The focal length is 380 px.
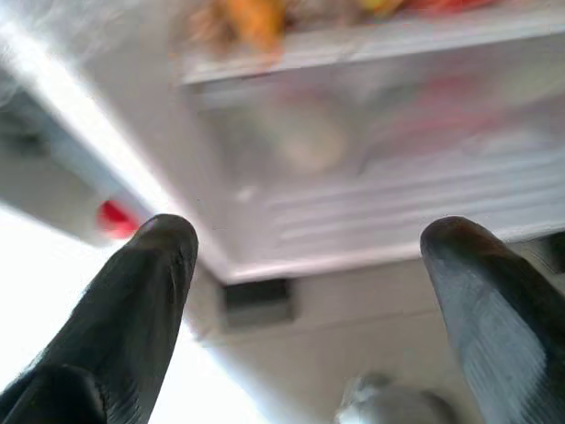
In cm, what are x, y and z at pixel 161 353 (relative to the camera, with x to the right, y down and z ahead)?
(-2.5, 2.9, 7.6)

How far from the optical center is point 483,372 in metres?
0.073

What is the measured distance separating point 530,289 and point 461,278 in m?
0.016

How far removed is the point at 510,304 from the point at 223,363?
22.63 inches

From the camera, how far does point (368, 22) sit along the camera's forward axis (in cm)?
32.2

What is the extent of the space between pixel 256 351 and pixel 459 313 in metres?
0.544

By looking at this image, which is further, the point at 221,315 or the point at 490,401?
the point at 221,315

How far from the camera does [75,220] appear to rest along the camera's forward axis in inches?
15.51

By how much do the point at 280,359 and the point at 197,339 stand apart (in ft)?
0.441

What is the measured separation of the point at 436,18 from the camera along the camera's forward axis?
1.064 ft

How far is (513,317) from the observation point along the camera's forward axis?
0.208 feet

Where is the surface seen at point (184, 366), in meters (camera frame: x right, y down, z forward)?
(-0.152, 0.239, 0.579)

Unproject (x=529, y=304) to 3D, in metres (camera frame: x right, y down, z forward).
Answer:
(0.042, 0.016, 0.062)

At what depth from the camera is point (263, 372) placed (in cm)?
57.2

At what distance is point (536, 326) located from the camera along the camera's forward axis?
0.059m

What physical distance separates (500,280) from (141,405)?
0.230 ft

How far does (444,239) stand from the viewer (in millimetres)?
92

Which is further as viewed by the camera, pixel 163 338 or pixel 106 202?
pixel 106 202

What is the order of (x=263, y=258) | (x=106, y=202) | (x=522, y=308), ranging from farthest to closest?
(x=263, y=258)
(x=106, y=202)
(x=522, y=308)

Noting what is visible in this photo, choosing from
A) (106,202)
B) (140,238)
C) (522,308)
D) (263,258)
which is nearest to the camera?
(522,308)

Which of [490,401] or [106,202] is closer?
[490,401]

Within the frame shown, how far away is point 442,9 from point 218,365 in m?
0.541

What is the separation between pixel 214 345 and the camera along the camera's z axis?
589mm
